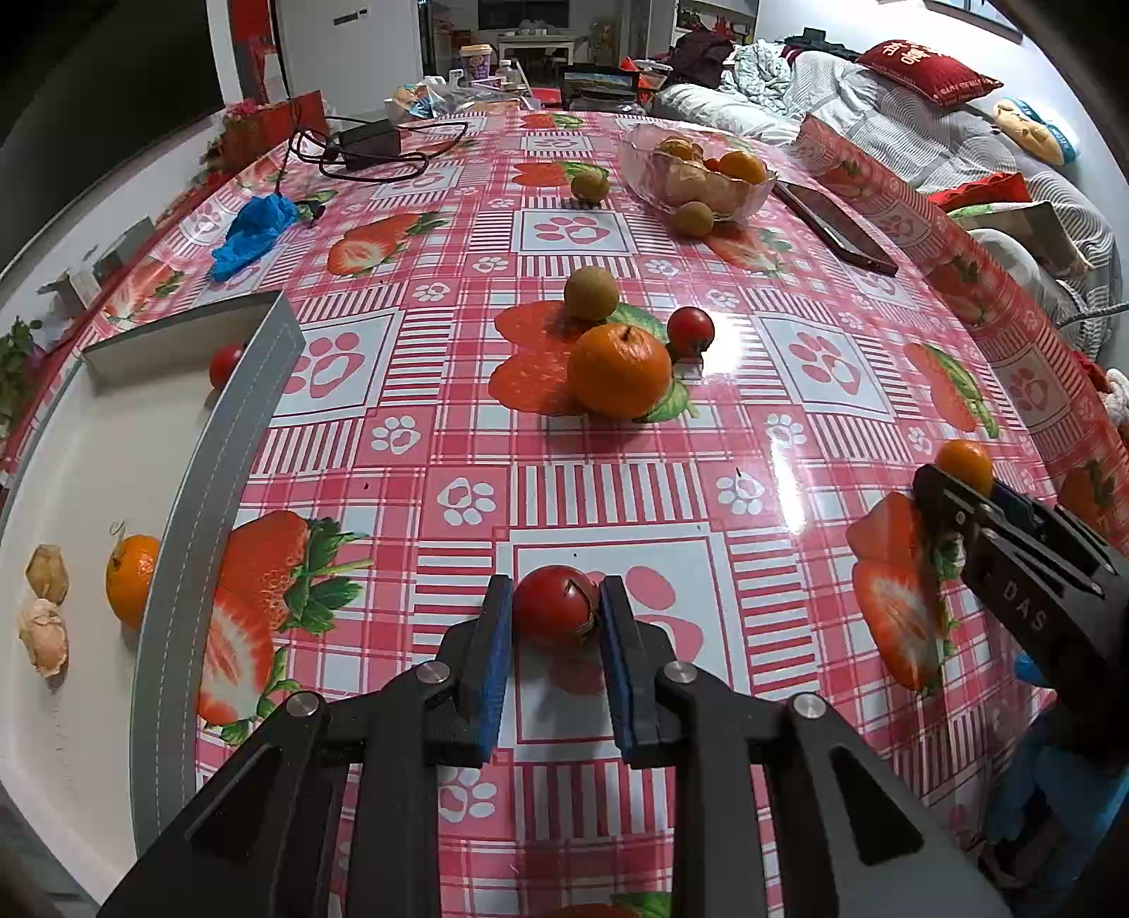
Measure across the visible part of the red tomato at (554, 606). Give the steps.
Actual span ≈ 2.3 cm
Edges: (550, 649), (559, 564)
Span in pixels = sqrt((559 - 550)^2 + (649 - 564)^2) = 85 px
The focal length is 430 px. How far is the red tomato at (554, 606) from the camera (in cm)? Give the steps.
Depth = focal length * actual span / span in pixels = 430 * 2.3 / 85 = 11.6 cm
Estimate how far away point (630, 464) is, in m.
0.154
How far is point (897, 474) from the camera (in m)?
0.155
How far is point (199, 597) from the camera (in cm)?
11.1
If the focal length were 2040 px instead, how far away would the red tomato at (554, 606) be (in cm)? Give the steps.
Depth = focal length * actual span / span in pixels = 2040 * 2.3 / 85 = 55.2 cm
